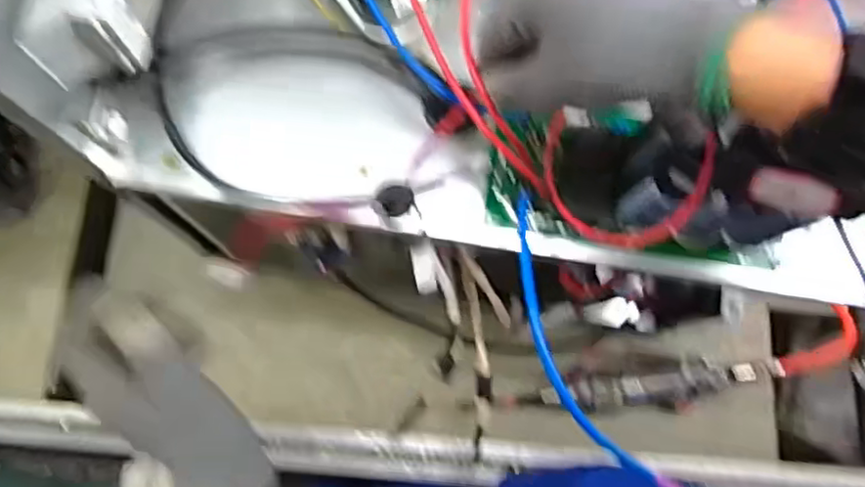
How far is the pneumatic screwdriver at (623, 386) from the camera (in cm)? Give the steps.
Opposite edges: (498, 400), (780, 377)
Actual span parallel to the image plane ≈ 27.8 cm
Span in the image = sqrt((780 - 498)^2 + (400 - 377)^2) = 283 px
Focal length ≈ 650 px
Depth = focal length * actual span / span in the image = 650 * 27.8 / 283 = 63.9 cm
